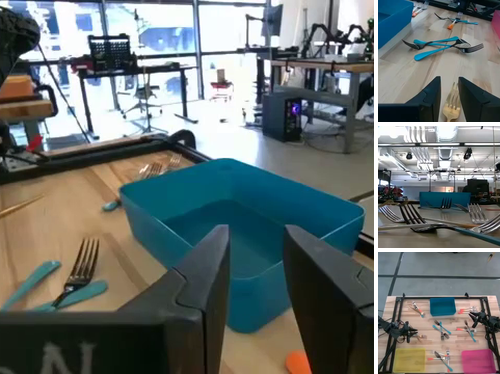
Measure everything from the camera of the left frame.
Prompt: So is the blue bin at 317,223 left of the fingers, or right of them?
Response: Going by the photo, right.

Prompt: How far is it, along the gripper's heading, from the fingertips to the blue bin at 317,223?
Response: Around 279 mm forward.

